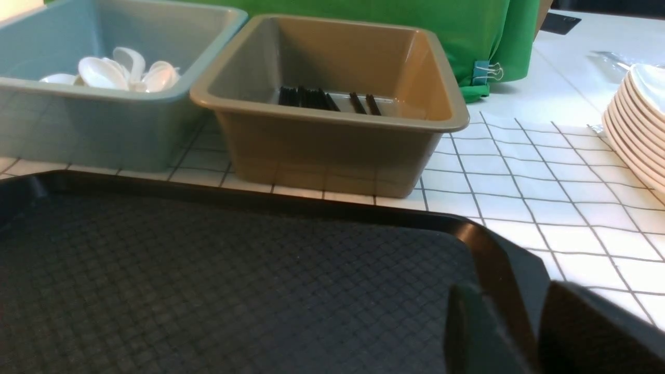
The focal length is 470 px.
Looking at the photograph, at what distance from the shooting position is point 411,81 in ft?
2.059

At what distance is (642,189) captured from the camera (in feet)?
1.677

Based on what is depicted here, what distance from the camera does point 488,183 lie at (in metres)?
0.494

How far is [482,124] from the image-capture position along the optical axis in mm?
619

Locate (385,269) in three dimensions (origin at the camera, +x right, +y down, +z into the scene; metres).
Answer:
(0.034, 0.057, 0.362)

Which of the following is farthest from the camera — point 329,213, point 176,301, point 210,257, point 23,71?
point 23,71

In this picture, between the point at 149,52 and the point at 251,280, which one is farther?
the point at 149,52

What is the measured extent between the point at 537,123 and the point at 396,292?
0.408 m

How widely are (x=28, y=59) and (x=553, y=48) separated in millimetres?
919

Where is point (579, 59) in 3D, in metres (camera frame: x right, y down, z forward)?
(0.463, -0.266, 0.923)

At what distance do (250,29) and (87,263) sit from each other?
33.1cm

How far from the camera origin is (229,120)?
0.395 metres

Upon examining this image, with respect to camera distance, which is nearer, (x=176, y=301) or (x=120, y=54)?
(x=176, y=301)

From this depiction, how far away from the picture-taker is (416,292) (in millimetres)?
346

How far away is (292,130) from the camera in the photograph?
396 mm

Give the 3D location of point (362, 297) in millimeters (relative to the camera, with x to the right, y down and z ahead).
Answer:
(15, 72, 335)

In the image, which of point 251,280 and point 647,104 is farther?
point 647,104

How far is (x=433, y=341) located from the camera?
12.14 inches

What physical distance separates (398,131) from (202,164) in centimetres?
20.7

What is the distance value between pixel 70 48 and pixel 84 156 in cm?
22.4

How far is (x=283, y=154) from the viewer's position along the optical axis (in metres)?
0.419

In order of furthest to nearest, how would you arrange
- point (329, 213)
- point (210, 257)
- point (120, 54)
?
point (120, 54) → point (329, 213) → point (210, 257)

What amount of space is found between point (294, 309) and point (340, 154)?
15.0 cm
